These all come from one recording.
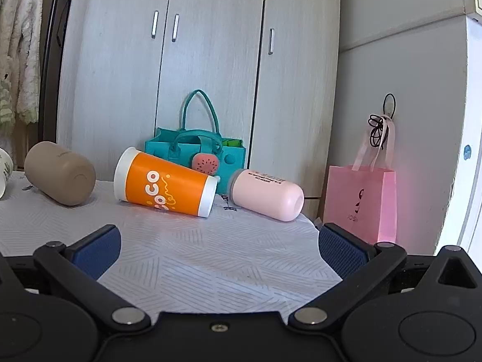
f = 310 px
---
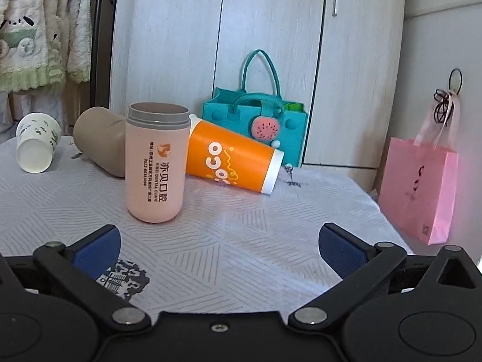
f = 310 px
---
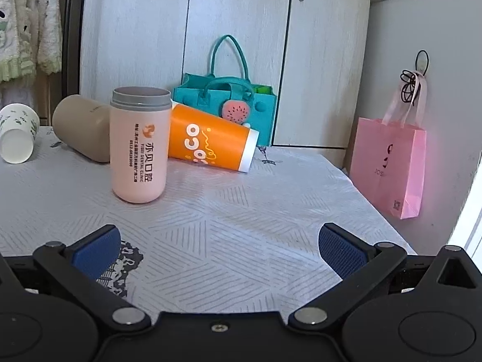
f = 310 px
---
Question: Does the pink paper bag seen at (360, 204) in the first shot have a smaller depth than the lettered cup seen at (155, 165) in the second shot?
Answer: no

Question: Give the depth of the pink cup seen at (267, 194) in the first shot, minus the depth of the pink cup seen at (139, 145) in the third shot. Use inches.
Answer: 6.7 inches

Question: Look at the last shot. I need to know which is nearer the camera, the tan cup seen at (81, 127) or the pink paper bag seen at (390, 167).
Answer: the tan cup

